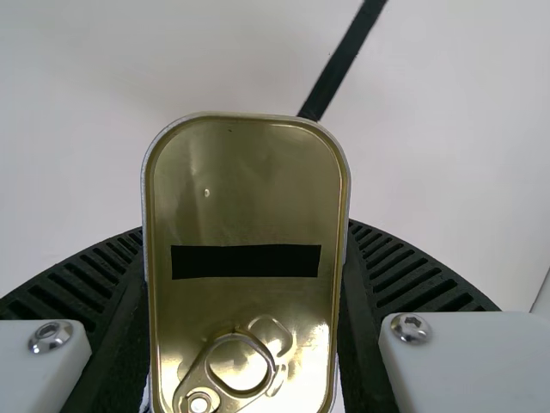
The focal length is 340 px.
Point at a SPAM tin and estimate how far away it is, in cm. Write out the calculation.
Pixel: (250, 198)
Opposite edges: (144, 263), (344, 263)
Size in the image = 344 − 144 = 200 px
True size ≈ 5.5 cm
Distance from the camera = focal length × true size / size in the image = 340 × 5.5 / 200 = 9.3 cm
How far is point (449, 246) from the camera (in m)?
0.33
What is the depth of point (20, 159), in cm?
22.9
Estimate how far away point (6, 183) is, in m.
0.23
